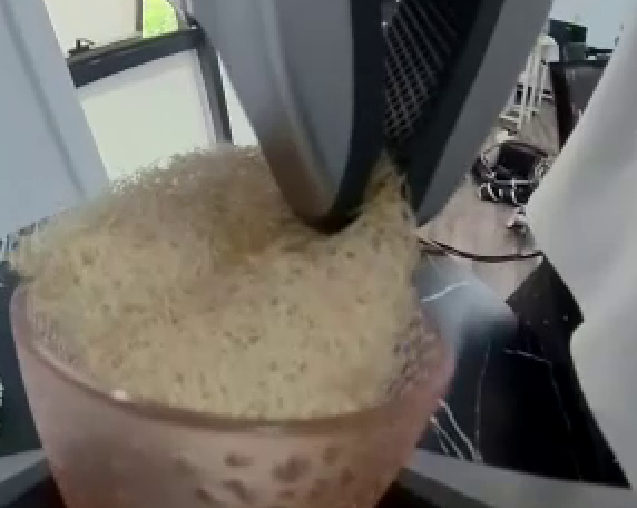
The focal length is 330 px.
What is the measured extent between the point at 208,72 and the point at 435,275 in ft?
5.379

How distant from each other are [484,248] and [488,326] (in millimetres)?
1322

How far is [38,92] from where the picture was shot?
60.8 cm

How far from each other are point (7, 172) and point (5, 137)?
0.089m

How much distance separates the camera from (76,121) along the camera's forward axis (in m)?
0.722

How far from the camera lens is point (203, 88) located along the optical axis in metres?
1.571

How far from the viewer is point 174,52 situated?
133.5cm

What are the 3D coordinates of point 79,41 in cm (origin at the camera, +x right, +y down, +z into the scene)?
(-93.6, -96.3, 107.5)

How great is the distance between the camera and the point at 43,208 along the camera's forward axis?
687mm

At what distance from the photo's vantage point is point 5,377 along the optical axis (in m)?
0.195

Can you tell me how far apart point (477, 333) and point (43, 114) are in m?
0.976

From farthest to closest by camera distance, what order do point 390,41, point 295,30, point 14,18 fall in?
1. point 14,18
2. point 390,41
3. point 295,30

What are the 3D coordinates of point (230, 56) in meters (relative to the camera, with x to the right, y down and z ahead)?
(-0.014, -0.037, 0.057)

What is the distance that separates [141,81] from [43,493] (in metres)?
1.547

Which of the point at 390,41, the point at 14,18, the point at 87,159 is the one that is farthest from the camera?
the point at 87,159

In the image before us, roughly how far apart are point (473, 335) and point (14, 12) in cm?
103.9

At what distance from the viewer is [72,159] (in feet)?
2.435

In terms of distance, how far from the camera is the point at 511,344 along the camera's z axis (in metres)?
0.260

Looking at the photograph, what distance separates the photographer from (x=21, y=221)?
62.4 cm

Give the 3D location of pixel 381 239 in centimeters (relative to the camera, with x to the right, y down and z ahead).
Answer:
(1.3, -0.3, 7.0)

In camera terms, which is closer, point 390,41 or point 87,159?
point 390,41

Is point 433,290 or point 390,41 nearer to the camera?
point 390,41

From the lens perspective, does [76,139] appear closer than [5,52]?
No
